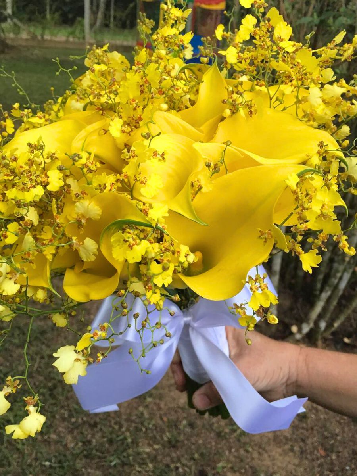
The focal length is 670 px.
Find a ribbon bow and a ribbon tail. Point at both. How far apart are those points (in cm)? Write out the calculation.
Ribbon bow: at (195, 359), depth ≈ 79.9 cm
Ribbon tail: at (242, 389), depth ≈ 72.8 cm
Gap in the image plane ≈ 5.3 cm
Depth gap = 79.9 − 72.8 = 7.1 cm
Straight-line distance = √(gap in the image plane² + depth gap²) = √(5.3² + 7.1²) = 8.9 cm
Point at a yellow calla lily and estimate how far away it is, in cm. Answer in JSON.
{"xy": [231, 227], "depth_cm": 58.5}
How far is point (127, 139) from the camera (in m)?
0.592
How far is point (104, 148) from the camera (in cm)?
59.6
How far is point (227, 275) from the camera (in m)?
0.565
